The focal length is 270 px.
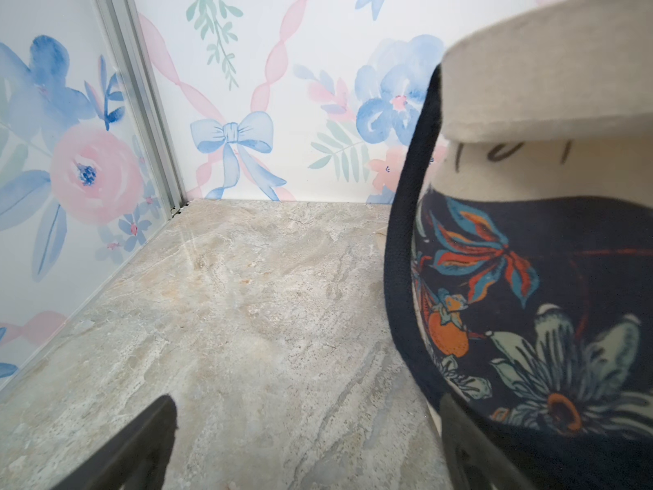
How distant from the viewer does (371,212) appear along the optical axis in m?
0.43

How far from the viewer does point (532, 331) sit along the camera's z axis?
4.63 inches

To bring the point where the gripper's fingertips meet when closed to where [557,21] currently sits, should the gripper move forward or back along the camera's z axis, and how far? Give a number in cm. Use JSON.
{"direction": "back", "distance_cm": 2.8}

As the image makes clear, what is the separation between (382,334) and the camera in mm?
248

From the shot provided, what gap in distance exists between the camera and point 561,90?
0.227ft

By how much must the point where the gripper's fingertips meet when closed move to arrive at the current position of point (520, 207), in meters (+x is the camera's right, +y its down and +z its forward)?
(0.074, -0.065, 0.008)

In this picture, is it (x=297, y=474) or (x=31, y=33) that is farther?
(x=31, y=33)

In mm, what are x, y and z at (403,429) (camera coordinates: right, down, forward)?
(51, 116, 185)

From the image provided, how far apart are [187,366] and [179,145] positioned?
381 millimetres

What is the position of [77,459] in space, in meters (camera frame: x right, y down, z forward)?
(-0.159, 0.128, 0.162)

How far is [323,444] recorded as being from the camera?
176 millimetres

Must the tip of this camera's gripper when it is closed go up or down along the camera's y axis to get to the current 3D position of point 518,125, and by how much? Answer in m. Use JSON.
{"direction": "up", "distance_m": 0.082}

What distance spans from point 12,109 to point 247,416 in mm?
355

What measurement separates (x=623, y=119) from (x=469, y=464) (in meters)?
0.09

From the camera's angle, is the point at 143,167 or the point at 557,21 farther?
the point at 143,167

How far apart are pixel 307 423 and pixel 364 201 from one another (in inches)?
14.61

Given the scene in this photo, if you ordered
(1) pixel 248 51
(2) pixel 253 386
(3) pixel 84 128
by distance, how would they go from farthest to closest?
(1) pixel 248 51
(3) pixel 84 128
(2) pixel 253 386

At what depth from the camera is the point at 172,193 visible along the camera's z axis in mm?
477

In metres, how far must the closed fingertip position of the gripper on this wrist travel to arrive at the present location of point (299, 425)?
0.11

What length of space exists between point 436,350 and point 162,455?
139mm

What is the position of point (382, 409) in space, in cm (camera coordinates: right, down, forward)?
(3.9, 10.9, 19.6)

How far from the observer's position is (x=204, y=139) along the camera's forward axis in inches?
17.87

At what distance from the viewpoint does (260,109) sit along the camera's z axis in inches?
16.89

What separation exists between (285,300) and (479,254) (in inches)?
7.77

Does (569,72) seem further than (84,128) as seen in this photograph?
No

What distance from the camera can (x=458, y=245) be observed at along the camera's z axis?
123 millimetres

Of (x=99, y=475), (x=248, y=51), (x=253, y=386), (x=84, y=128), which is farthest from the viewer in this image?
(x=248, y=51)
